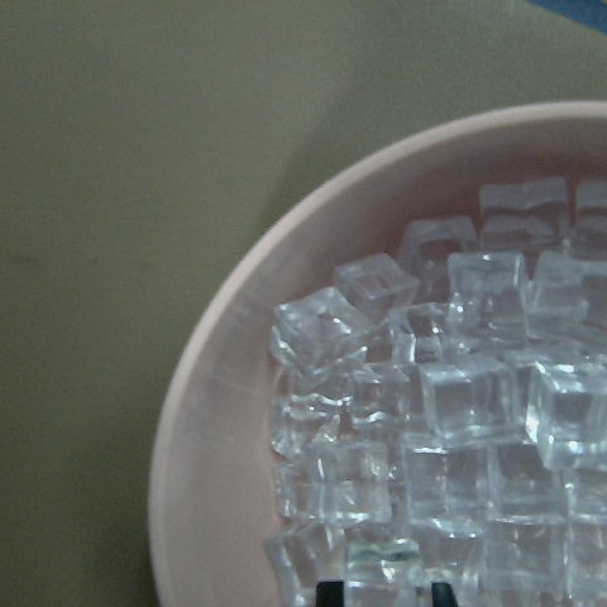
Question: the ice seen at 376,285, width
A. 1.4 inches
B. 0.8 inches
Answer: B.

